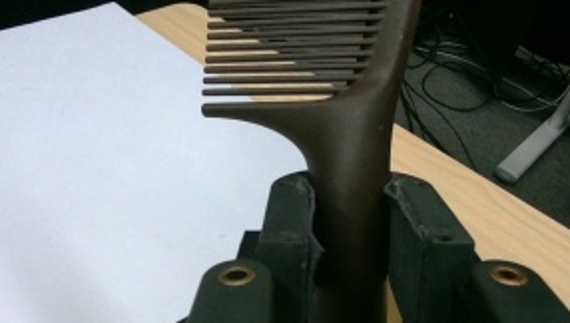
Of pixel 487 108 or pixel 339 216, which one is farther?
pixel 487 108

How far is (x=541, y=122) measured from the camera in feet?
5.097

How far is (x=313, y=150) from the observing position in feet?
0.270

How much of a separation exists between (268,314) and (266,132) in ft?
0.968

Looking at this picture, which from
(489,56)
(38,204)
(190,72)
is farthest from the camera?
(489,56)

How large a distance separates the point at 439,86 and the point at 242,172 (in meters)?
1.542

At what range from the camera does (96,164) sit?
313 mm

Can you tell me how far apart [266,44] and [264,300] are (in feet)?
0.155

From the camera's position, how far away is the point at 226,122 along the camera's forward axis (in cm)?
35.7

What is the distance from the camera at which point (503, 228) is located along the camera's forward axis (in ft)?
1.045

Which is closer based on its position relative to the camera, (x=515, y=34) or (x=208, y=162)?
(x=208, y=162)

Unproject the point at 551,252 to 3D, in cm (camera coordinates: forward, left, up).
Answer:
(30.5, -19.7, -6.7)

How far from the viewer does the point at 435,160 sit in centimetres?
36.8

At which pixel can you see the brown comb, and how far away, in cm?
(349, 94), 7.7 cm

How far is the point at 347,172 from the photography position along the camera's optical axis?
0.265ft

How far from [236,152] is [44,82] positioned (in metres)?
0.180

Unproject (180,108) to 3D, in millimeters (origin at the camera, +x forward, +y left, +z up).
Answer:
(365, 85, 43)

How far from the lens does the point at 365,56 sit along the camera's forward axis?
0.077m
